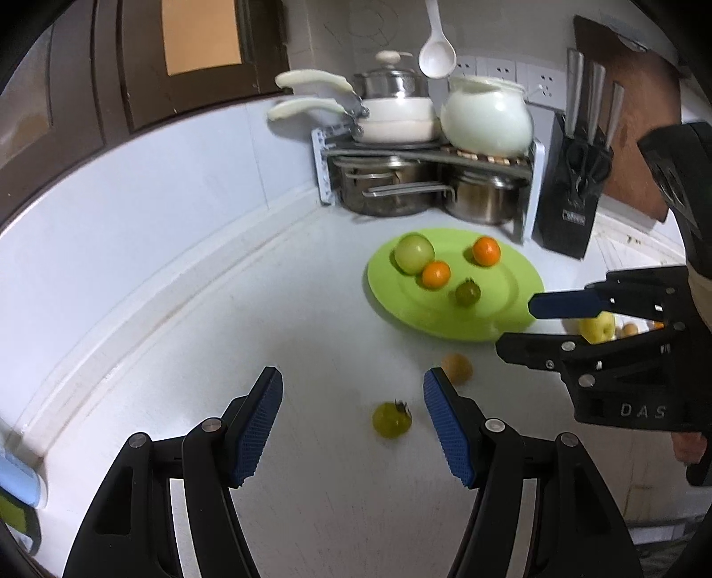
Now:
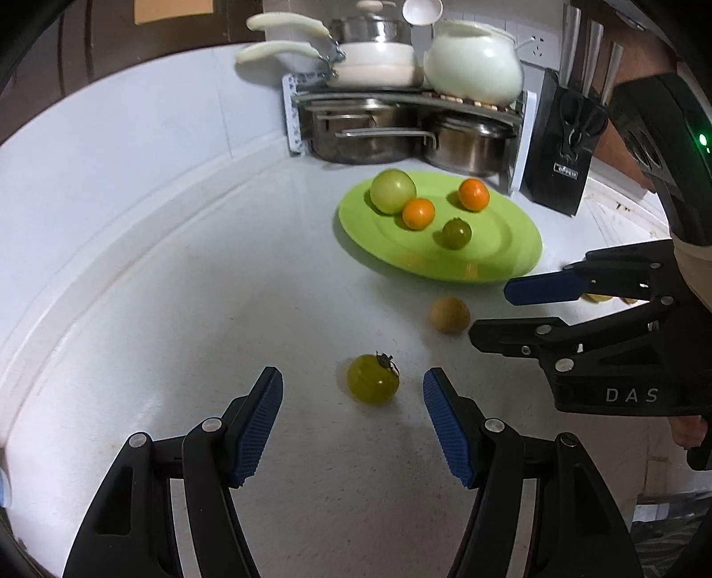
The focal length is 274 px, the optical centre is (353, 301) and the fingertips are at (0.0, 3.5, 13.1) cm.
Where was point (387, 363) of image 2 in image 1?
[403, 408]
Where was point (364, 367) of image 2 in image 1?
[385, 411]
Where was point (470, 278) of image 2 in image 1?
[476, 337]
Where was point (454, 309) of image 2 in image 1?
[460, 364]
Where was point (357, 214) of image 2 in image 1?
[382, 273]
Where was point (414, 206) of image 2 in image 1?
[432, 268]
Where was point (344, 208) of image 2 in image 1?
[372, 268]
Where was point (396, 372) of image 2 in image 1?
[409, 415]
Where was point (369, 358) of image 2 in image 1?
[389, 405]
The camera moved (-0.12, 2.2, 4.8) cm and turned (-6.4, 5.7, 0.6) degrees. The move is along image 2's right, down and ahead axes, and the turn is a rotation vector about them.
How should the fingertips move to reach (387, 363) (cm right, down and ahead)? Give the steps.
Same point in image 1: (403, 408)
Lens distortion: too large to triangulate
Estimated depth ~ 14.9 cm
Right of the camera = (x - centre x) * depth / focal length = (387 - 353) * 14.9 / 274 = 1.8 cm
Down from the camera = (y - centre y) * depth / focal length = (363 - 301) * 14.9 / 274 = 3.4 cm
From the fingertips = (right, down, depth) - fingertips = (1.8, 3.4, 14.9) - (0.0, 3.5, 13.1) = (1.8, -0.1, 1.8) cm
Between the fingers? no
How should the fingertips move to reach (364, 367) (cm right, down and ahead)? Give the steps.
Same point in image 1: (385, 411)
Lens distortion: small
Without the rotation = (385, 411) rotated by (6.4, -5.7, -0.6) degrees = (358, 376)
Disparity in y = 376 - 367 = 9 px, too small to triangulate
Estimated depth ~ 14.6 cm
Right of the camera = (x - centre x) * depth / focal length = (364 - 353) * 14.6 / 274 = 0.6 cm
Down from the camera = (y - centre y) * depth / focal length = (367 - 301) * 14.6 / 274 = 3.5 cm
From the fingertips = (right, down, depth) - fingertips = (0.6, 3.5, 14.6) - (0.0, 3.5, 13.1) = (0.6, 0.0, 1.5) cm
Between the fingers? maybe
